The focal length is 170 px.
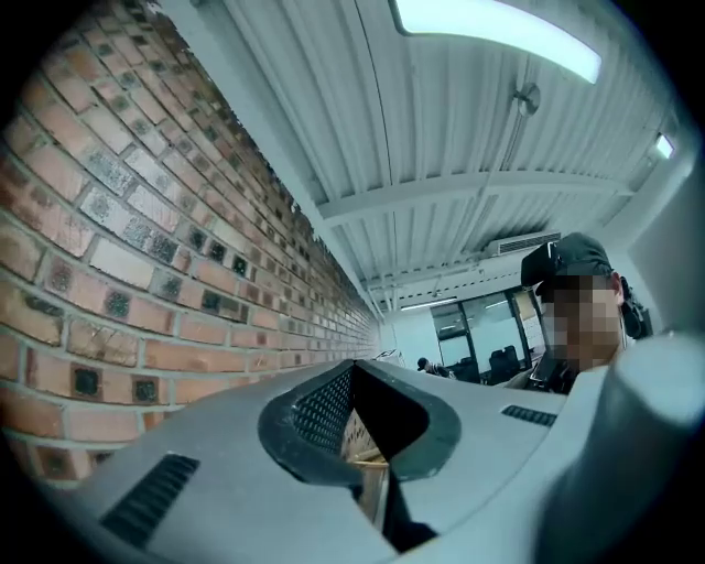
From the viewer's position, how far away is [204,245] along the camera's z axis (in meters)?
0.293

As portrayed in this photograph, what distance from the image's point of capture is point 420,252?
88.81 inches

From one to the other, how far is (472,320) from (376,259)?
3516mm

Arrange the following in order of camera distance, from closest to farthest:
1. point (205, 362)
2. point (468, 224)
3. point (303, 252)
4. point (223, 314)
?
1. point (205, 362)
2. point (223, 314)
3. point (303, 252)
4. point (468, 224)

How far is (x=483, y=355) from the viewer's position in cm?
341.3

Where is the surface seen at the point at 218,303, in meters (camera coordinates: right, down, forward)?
(-0.297, 0.053, 0.312)

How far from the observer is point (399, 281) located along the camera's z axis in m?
2.545

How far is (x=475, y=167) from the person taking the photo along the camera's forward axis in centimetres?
106.0

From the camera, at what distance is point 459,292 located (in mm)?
3917

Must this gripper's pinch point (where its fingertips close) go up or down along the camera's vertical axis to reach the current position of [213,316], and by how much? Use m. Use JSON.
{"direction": "down", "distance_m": 0.026}

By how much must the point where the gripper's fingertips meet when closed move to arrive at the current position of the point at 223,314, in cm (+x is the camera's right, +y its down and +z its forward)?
(-29.8, 2.5, 20.7)

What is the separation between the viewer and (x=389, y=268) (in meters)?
2.584

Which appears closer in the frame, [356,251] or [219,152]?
[219,152]

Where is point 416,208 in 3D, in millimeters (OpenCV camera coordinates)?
(646, -706, 1507)

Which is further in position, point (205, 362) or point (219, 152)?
point (219, 152)

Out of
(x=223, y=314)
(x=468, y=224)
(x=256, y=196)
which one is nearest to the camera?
(x=223, y=314)

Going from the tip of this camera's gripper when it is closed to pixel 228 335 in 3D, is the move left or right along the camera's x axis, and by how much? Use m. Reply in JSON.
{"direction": "left", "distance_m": 0.288}

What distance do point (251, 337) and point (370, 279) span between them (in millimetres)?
2562

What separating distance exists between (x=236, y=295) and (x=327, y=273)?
0.738 metres

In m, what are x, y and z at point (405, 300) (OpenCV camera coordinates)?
(1.400, 0.524, 4.141)

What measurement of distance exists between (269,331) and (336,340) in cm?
60.1

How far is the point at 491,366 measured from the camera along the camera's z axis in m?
3.224

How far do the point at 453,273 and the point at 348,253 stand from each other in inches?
69.66

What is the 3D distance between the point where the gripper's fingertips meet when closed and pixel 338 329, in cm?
102.0

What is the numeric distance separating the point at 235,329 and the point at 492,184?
1.842 m

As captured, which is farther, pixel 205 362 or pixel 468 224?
pixel 468 224

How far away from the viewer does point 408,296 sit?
13.404 feet
